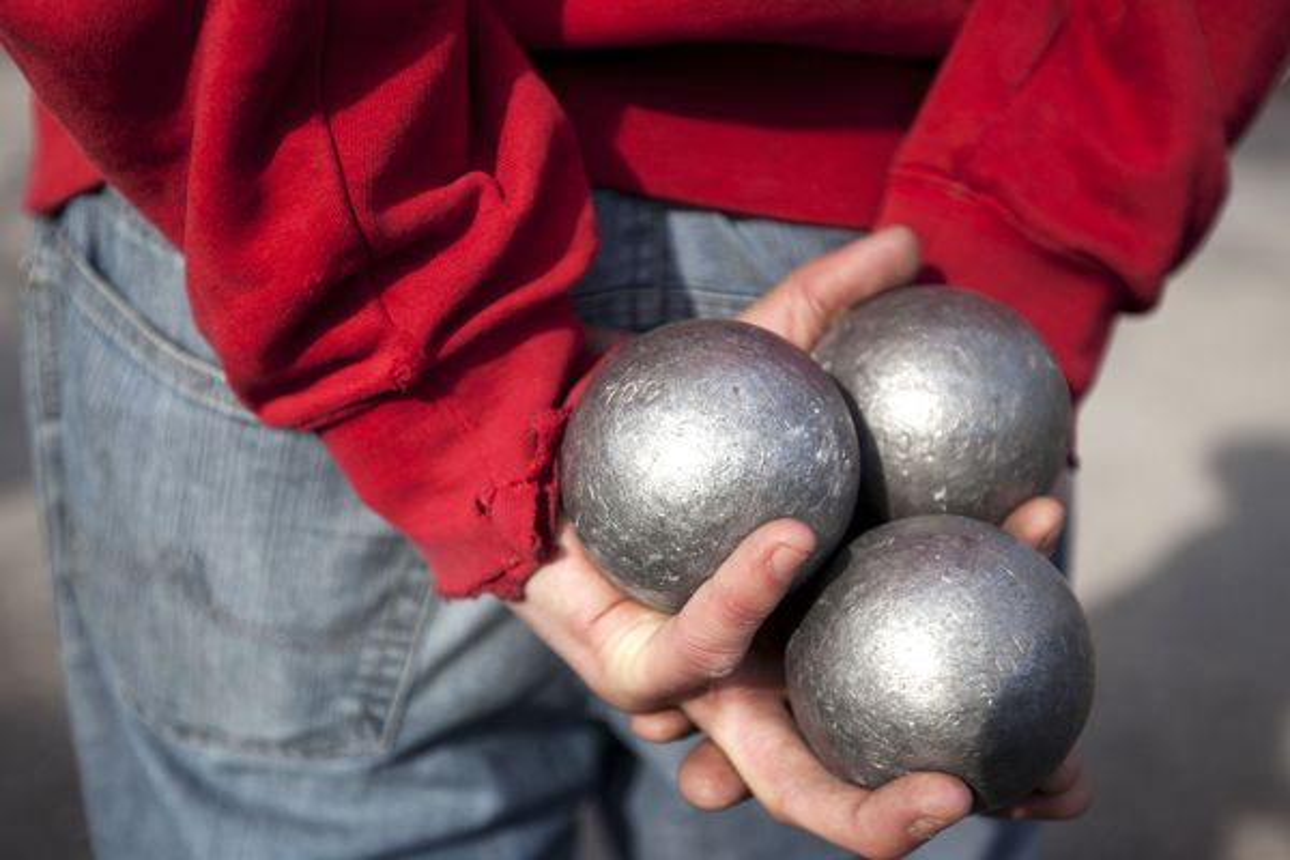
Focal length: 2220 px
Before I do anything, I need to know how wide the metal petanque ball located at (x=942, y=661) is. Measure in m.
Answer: Something like 0.074 m.
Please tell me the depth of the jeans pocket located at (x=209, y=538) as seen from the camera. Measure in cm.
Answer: The jeans pocket located at (x=209, y=538) sits about 59.9 cm away.
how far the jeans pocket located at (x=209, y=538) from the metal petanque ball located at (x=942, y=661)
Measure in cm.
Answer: Approximately 20.1 cm.
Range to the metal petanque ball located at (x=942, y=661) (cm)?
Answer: Estimated at 53.9 cm.
